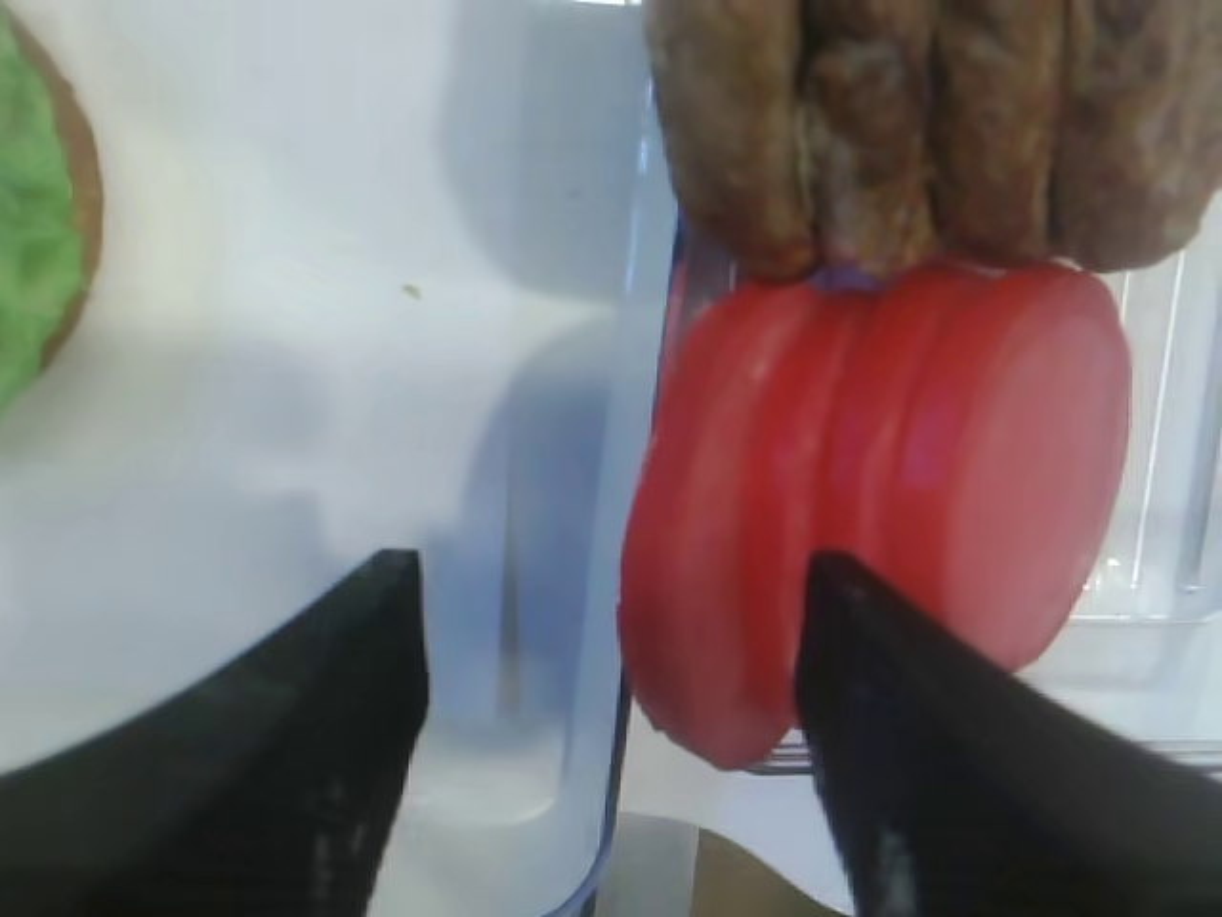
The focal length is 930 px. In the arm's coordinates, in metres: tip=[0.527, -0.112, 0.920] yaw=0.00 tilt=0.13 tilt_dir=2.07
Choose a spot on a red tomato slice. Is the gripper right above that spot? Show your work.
Red tomato slice: pixel (701, 679)
Spot straight below the gripper: (615, 593)
Gap right in the image ≈ 0.013 m
Gap up in the image ≈ -0.014 m
Image right, in the arm's axes = (cos(yaw), sin(yaw)) = (cos(0.00), sin(0.00)) = (1.000, 0.000)
Image up, in the arm's axes = (-sin(yaw), cos(yaw)) = (0.000, 1.000)
Move = gap right × image right + gap up × image up = 0.013 × (1.000, 0.000) + (-0.014) × (0.000, 1.000) = (0.013, -0.014) m
Goal = tip + move = (0.527, -0.112) + (0.013, -0.014) = (0.540, -0.126) m
Length of the move = √(0.013² + (-0.014)²) = 0.019 m
Lined up (within 0.02 m)? 0.019 < 0.02, so yes
